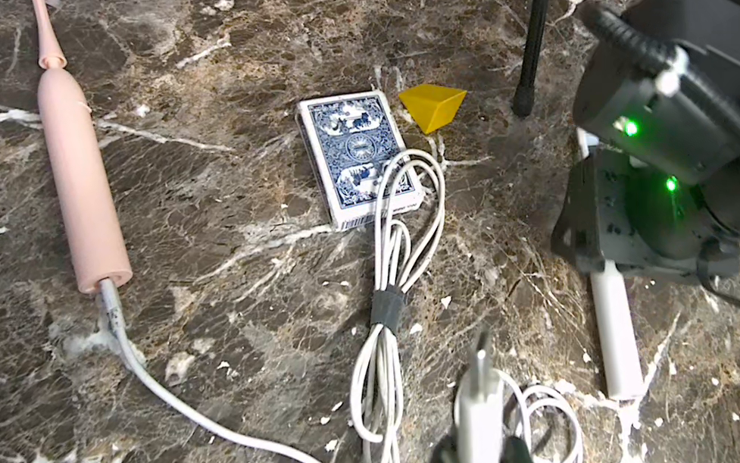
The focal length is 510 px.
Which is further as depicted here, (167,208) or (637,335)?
(637,335)

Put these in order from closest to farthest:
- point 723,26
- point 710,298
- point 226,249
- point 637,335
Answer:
1. point 723,26
2. point 226,249
3. point 637,335
4. point 710,298

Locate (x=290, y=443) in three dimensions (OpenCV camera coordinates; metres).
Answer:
(-0.040, 0.108, 0.311)

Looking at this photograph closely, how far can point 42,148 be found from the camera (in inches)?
13.76

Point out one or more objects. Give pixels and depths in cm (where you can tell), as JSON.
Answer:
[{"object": "white cable plug", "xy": [478, 400]}, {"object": "yellow wedge", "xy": [432, 107], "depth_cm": 38.6}, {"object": "card deck", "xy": [360, 156], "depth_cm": 36.6}]

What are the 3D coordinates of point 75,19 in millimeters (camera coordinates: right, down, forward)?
(-200, -141, 387)

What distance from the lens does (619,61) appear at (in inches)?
7.13

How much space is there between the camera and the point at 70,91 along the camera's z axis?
345mm

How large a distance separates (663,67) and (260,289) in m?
0.26

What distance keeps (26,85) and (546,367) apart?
381 mm

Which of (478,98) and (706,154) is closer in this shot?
(706,154)

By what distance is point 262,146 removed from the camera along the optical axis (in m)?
0.38

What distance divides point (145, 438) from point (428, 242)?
0.622ft

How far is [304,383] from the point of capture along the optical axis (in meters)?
0.32

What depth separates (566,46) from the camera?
48.3 cm

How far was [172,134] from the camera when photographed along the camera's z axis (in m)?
0.37

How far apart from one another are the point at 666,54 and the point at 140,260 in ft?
0.99

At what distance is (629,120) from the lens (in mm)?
183
